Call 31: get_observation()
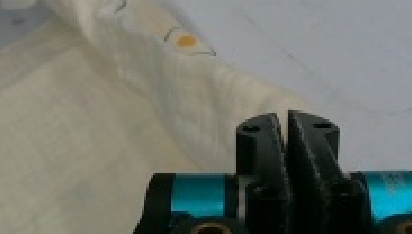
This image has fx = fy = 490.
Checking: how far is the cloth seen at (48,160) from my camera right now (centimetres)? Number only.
26.6

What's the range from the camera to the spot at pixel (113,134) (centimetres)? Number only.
26.4

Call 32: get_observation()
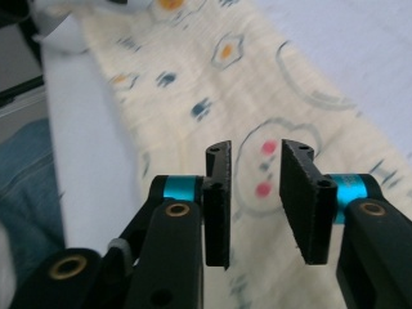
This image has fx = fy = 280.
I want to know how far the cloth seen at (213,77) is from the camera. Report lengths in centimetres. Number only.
21.4

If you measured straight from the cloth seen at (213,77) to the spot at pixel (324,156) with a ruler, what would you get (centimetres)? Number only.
10.3

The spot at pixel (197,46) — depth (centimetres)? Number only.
23.8

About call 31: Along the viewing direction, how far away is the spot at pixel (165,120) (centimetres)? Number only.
24.8

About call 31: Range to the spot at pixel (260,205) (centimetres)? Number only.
7.7

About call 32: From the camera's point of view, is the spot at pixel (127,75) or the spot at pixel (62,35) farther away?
spot at pixel (62,35)

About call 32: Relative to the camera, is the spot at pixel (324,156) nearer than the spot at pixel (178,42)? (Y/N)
Y

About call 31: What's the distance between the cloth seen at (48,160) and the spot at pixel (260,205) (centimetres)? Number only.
21.0

